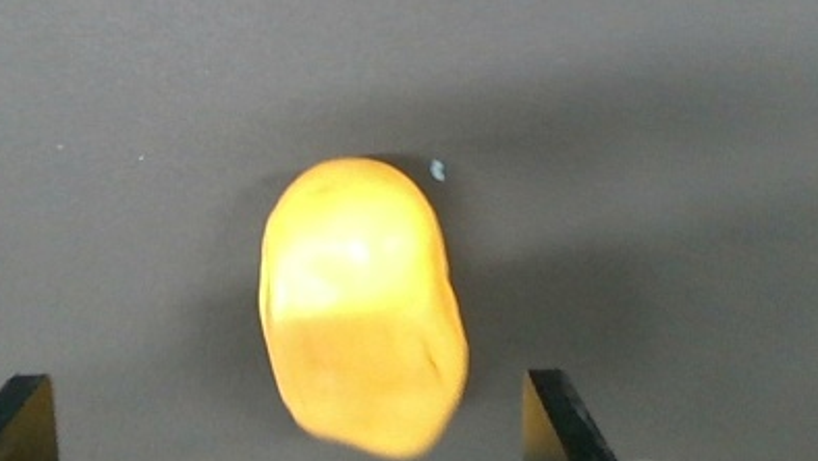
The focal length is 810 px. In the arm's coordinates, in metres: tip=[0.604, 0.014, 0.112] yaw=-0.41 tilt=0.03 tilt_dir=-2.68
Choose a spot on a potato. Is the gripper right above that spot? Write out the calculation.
Potato: pixel (362, 306)
Where the gripper would land: (309, 322)
Offset right in the picture ≈ 0.015 m
Offset up in the picture ≈ 0.005 m
Picture right, in the arm's axes = (cos(yaw), sin(yaw)) = (cos(-0.41), sin(-0.41)) = (0.917, -0.399)
Picture up, in the arm's axes = (-sin(yaw), cos(yaw)) = (0.399, 0.917)
Move = offset right × picture right + offset up × picture up = 0.015 × (0.917, -0.399) + 0.005 × (0.399, 0.917) = (0.016, -0.001) m
Goal = tip + move = (0.604, 0.014) + (0.016, -0.001) = (0.620, 0.013) m
Distance to move = √(0.016² + (-0.001)²) = 0.016 m
Lined up (within 0.02 m)? 0.016 < 0.02, so yes
